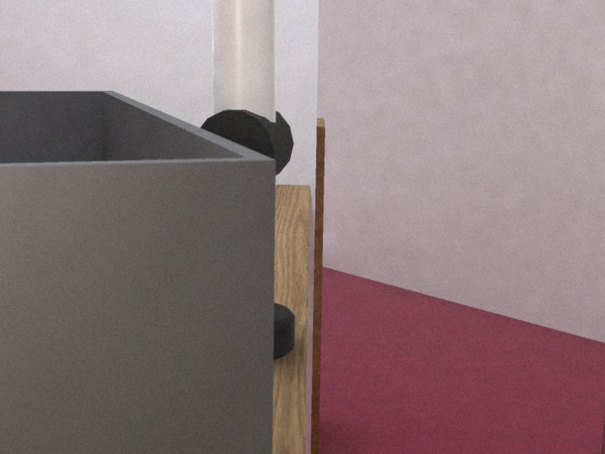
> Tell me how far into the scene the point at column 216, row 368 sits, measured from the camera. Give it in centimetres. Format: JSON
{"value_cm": 56.2}
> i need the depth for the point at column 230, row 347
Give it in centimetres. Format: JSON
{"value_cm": 56.2}
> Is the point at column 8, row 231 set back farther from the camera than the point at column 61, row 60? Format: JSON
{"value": false}
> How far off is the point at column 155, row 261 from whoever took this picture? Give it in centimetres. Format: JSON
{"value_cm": 54.1}
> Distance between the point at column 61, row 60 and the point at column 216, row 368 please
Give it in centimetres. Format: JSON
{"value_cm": 147.6}
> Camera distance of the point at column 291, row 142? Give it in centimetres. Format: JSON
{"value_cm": 94.9}
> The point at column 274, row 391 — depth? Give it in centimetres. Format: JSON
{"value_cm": 85.0}
